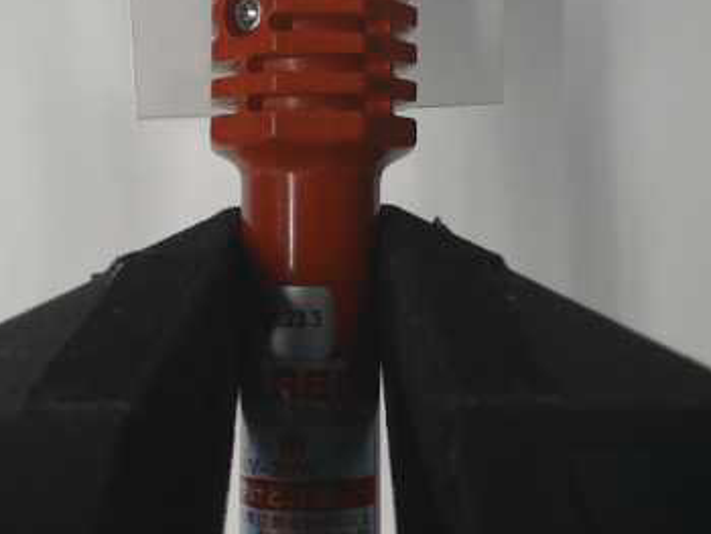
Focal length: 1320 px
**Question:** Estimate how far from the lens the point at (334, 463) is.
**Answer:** 14.9cm

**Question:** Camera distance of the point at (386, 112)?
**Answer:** 15.2cm

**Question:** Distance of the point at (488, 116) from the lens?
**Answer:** 22.6cm

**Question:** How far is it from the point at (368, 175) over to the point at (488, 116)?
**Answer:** 7.8cm

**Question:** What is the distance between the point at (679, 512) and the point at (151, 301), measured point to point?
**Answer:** 5.3cm

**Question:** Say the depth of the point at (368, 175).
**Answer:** 15.3cm

